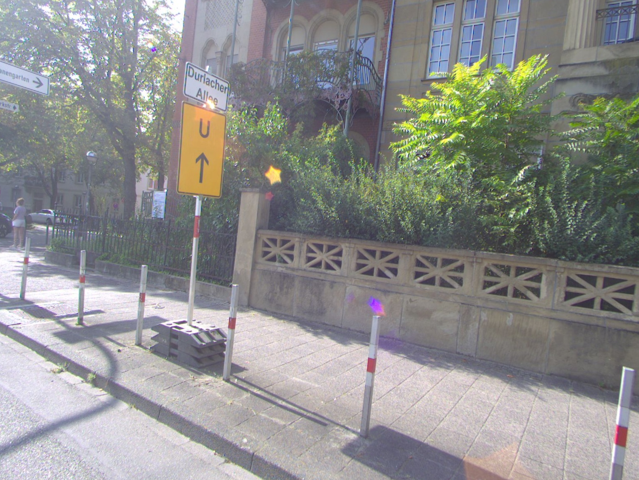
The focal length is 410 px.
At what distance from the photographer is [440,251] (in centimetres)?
574

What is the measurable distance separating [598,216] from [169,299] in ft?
22.3

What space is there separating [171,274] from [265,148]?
327 centimetres

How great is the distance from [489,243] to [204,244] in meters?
5.26

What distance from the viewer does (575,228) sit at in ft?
17.6

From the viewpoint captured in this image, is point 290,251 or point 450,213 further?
point 290,251

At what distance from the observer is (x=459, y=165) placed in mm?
6212

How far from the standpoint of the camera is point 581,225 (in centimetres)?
548

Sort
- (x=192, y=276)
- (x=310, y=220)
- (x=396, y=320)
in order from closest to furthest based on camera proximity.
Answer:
(x=396, y=320) → (x=310, y=220) → (x=192, y=276)

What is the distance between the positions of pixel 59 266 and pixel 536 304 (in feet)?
34.3

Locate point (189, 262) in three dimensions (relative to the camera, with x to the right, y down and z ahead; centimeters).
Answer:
(-318, 53, 986)

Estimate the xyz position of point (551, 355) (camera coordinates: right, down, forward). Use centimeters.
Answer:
(284, 137, 505)

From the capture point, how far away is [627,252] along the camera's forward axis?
501cm

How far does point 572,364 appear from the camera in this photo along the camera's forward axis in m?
4.94

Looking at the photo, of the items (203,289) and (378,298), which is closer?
(378,298)

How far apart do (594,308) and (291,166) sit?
5.12 metres

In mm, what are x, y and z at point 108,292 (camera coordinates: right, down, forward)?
(-3984, 943, 7576)

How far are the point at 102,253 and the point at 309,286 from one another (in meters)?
5.79

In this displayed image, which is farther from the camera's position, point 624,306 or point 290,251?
point 290,251

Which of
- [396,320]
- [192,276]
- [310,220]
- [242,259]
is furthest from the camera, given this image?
[192,276]

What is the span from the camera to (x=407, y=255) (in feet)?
19.6

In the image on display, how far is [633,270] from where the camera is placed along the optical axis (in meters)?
4.72

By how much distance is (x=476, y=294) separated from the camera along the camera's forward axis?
18.1 ft
